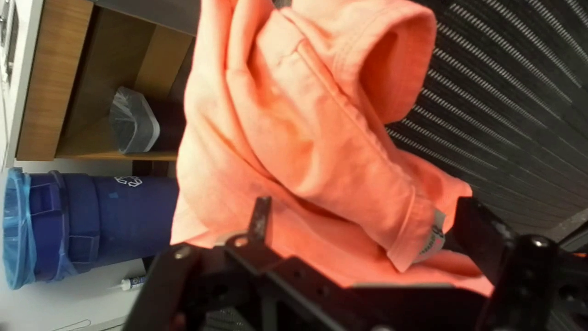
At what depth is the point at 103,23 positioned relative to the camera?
1.507m

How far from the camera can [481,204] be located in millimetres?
142

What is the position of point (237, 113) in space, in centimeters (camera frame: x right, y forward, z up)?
(-2.8, 15.9, 2.5)

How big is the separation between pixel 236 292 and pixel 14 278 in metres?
1.805

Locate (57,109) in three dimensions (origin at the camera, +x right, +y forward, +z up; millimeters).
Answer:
(-1058, 1496, 256)

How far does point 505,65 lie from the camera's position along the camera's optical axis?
0.181m

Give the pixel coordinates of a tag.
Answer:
(431, 238)

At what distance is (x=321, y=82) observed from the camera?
0.146m

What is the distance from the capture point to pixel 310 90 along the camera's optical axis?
0.482 ft

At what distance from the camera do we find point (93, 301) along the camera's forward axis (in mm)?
1965

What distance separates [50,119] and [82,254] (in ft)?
2.049

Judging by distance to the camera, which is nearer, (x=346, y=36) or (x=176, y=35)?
(x=346, y=36)

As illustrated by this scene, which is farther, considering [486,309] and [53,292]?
[53,292]

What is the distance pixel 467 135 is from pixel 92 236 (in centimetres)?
173.1

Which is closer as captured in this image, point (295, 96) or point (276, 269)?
point (276, 269)

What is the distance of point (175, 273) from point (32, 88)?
1696mm

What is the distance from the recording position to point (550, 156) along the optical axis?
9.77 inches

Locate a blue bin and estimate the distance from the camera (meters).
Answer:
(120,215), 1.659 meters

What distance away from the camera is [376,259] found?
0.191 meters
